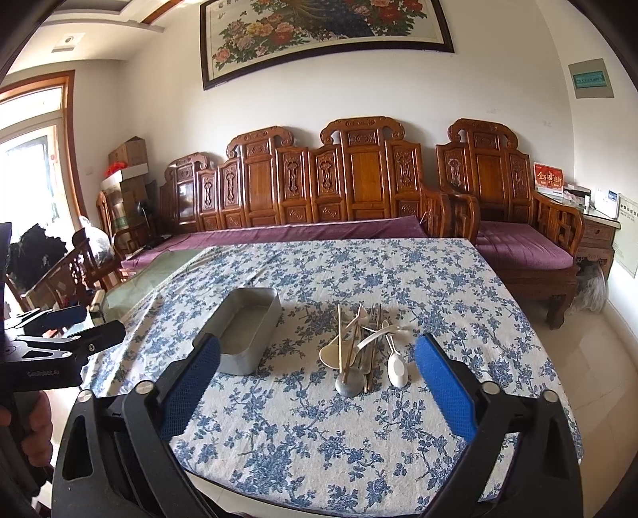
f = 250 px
Query: Is the tablecloth at (319,438) out past 0.1 m from the camera? Return a boolean.
Result: true
Query: the depth at point (293,170), in metres?
Result: Depth: 1.50 m.
Query: camera to point (380,77) distance pls
(in metres)
Result: Estimated at 1.16 m.
Query: which one is more distant point (152,364) or point (353,118)
Result: That's point (353,118).
Query: Quick one: depth of point (335,108), in metres?
Result: The camera is 1.32 m from point (335,108).
Query: What is the distance between point (178,347) and the tablecloth at (319,438), measured point to point, in metres?
Result: Around 0.36 m, point to point.
Query: For this photo, is point (178,347) or point (410,195) closer to the camera?
Result: That's point (178,347).
